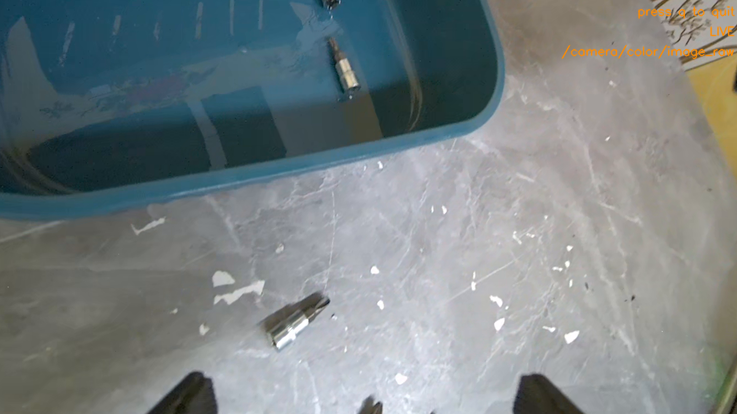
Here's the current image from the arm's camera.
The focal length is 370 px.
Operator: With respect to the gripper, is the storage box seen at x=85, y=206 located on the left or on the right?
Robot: left
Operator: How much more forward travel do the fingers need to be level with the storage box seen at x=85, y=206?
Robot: around 2.7 centimeters
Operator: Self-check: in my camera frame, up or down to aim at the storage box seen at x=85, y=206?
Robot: up
